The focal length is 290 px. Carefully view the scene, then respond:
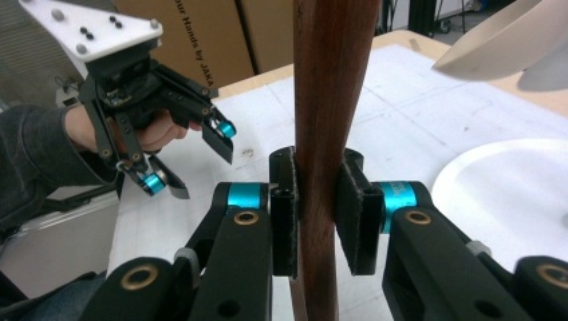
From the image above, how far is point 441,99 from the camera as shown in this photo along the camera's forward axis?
387 mm

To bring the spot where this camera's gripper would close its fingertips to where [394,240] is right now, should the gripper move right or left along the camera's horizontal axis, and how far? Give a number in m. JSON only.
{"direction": "right", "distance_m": 0.018}

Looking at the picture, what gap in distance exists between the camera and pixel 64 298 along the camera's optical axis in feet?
1.19

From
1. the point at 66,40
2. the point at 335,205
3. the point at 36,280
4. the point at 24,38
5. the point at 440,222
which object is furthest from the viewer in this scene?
the point at 24,38

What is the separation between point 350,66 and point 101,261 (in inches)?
53.33

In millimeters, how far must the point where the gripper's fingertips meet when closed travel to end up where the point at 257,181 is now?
228

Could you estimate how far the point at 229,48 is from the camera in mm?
1802

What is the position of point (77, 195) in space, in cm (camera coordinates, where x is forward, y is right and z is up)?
(141.5, -101.5, -17.7)

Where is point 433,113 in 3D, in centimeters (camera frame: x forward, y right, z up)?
(36.8, 18.9, 6.0)

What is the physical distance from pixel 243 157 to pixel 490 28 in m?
0.28

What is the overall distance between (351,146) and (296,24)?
292 mm

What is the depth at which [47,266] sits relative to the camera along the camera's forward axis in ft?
3.81

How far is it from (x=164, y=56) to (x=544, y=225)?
1.85 metres

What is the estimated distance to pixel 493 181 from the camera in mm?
259

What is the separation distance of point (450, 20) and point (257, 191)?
269.7 centimetres

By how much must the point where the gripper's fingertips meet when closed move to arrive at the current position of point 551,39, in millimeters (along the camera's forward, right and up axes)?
(42, 133, 71)

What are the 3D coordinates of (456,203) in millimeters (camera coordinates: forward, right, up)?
(248, 147, -38)

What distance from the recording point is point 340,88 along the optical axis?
0.07m

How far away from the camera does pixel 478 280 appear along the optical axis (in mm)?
50

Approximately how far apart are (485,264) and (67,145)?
1.136 ft

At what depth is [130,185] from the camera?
0.38 m

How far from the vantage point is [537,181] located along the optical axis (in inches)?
9.83

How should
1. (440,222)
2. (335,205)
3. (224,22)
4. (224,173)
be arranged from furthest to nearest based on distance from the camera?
(224,22), (224,173), (335,205), (440,222)

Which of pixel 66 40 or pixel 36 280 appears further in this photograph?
pixel 36 280

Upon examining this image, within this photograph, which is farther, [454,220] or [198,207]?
[198,207]

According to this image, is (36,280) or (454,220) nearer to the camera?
(454,220)

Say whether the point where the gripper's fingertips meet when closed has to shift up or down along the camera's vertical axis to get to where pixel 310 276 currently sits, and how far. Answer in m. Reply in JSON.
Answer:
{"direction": "down", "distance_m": 0.037}
